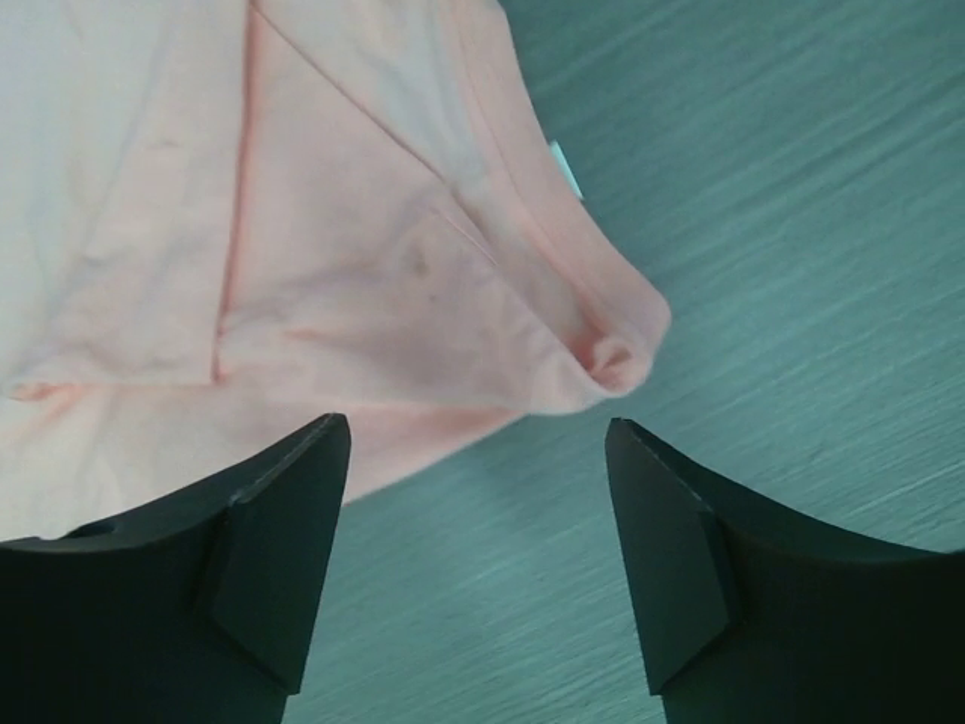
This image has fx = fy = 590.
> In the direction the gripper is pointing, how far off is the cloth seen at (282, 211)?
about 13.5 centimeters
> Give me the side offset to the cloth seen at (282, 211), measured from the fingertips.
left by 8.7 centimeters
